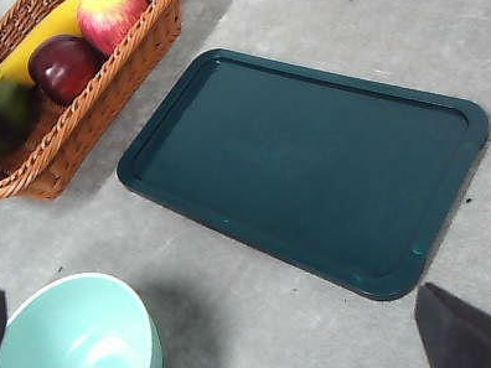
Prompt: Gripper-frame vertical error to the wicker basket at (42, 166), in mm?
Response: For the arm to point straight at the wicker basket at (42, 166), its up/down shift in the gripper frame is 89 mm down.

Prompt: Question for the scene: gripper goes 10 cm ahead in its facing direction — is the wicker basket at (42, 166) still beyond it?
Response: yes

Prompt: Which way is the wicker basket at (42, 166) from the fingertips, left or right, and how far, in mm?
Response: My estimate is 135 mm to the left.

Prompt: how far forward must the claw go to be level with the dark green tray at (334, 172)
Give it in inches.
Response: 10.9 in ahead.

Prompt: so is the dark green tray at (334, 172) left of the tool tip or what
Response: no

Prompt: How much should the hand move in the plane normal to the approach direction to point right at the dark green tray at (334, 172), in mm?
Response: Move the gripper 90 mm to the right and 79 mm down.

